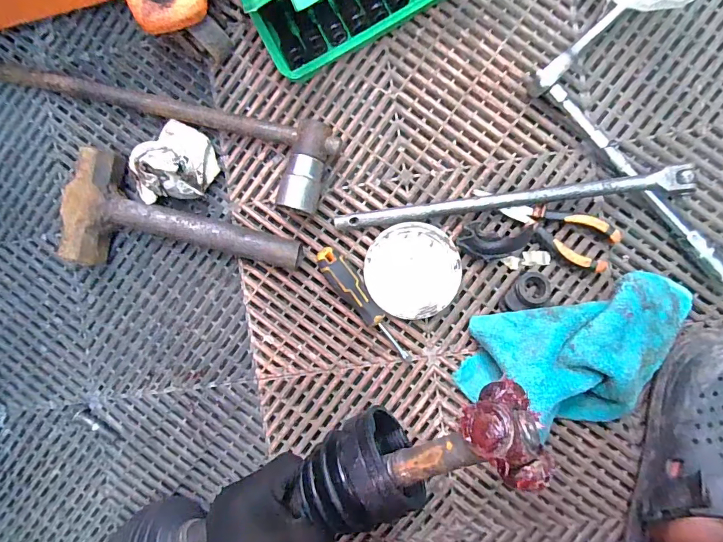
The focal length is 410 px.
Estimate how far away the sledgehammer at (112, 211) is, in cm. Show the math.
Edge pixels: (60, 236), (300, 242)
Real size across the view ≈ 26.4 cm
Size in pixels = √((300 − 60)² + (242 − 236)²) = 240 px
Distance = focal length × real size / size in pixels = 410 × 26.4 / 240 = 45.1 cm
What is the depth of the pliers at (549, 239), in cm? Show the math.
Edge pixels: (507, 216), (608, 261)
Real size across the view ≈ 11.8 cm
Size in pixels = √((608 − 507)² + (261 − 216)²) = 111 px
Distance = focal length × real size / size in pixels = 410 × 11.8 / 111 = 43.6 cm
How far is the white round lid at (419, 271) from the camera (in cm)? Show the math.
Edge pixels: (363, 271), (462, 271)
Real size across the view ≈ 10.9 cm
Size in pixels = 462 − 363 = 99 px
Distance = focal length × real size / size in pixels = 410 × 10.9 / 99 = 45.1 cm
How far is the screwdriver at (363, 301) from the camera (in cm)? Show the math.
Edge pixels: (317, 253), (411, 357)
Real size across the view ≈ 15.3 cm
Size in pixels = √((411 − 317)² + (357 − 253)²) = 140 px
Distance = focal length × real size / size in pixels = 410 × 15.3 / 140 = 44.8 cm
